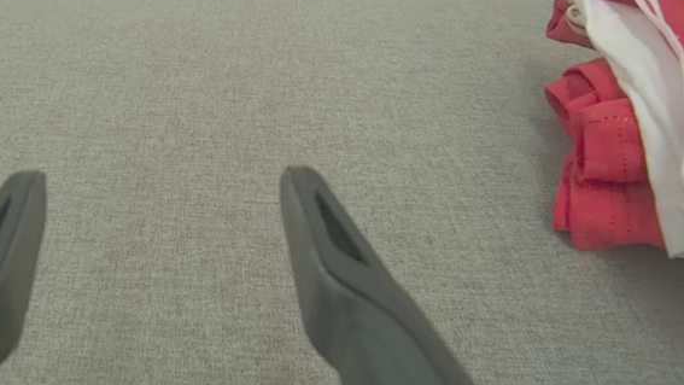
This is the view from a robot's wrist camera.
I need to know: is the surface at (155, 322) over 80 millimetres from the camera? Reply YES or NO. YES.
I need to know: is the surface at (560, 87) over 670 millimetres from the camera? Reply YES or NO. NO.
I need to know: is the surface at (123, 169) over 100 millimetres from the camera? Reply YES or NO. YES.
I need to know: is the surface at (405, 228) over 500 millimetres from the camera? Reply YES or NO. NO.
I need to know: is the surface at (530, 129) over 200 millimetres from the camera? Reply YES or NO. YES.
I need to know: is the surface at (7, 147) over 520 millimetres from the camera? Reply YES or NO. NO.
